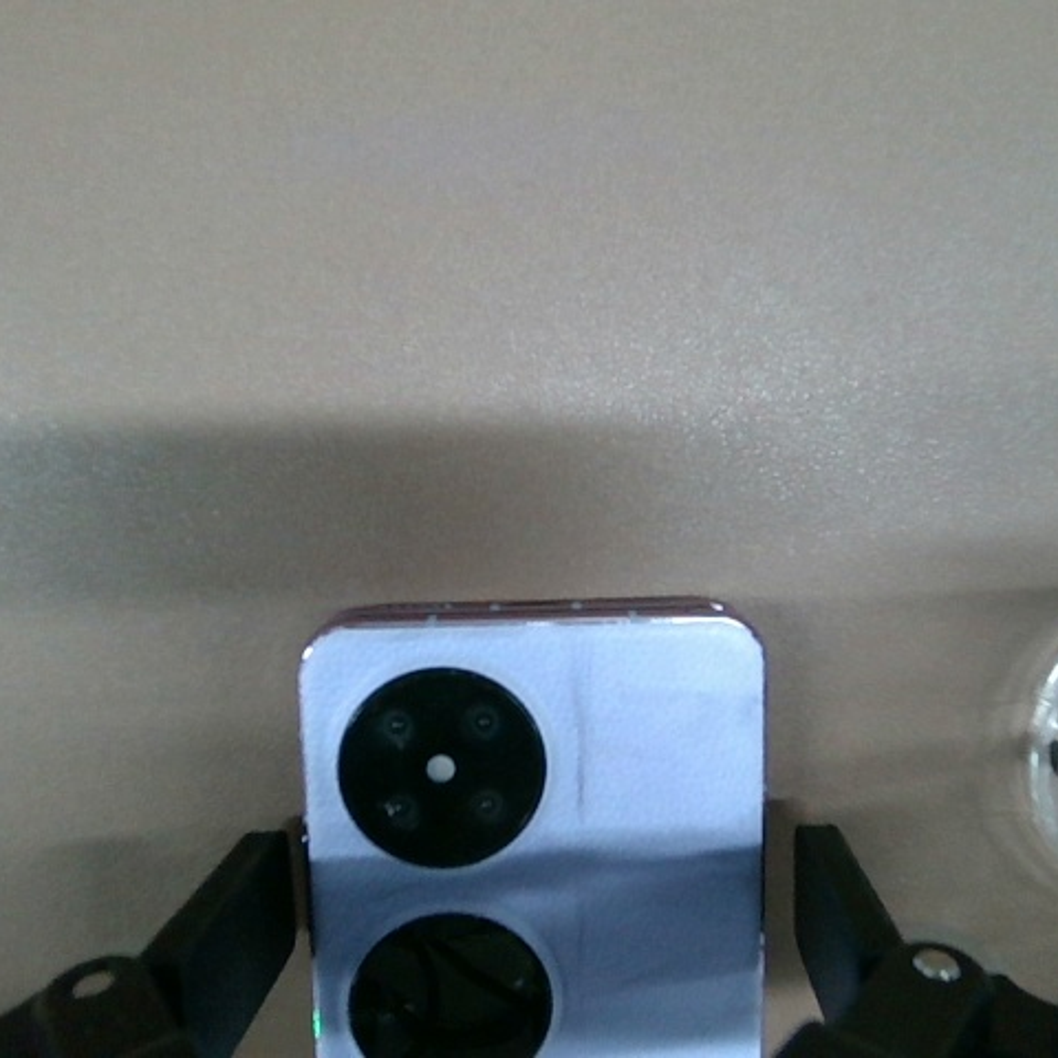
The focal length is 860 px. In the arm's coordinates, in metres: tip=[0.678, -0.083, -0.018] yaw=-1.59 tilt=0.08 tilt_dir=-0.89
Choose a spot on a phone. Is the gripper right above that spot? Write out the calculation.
Phone: at (538, 776)
Where the gripper would land: (544, 842)
Error right in the image ≈ 0.000 m
Error up in the image ≈ 0.023 m
Image right, in the arm's axes = (cos(yaw), sin(yaw)) = (cos(-1.59), sin(-1.59)) = (-0.019, -1.000)
Image up, in the arm's axes = (-sin(yaw), cos(yaw)) = (1.000, -0.019)
Move = error right × image right + error up × image up = 0.000 × (-0.019, -1.000) + 0.023 × (1.000, -0.019) = (0.023, 0.000) m
New position = tip + move = (0.678, -0.083) + (0.023, 0.000) = (0.701, -0.083) m
Distance to move = √(0.023² + 0.000²) = 0.023 m
Lined up (within 0.02 m)? 0.023 ≥ 0.02, so no
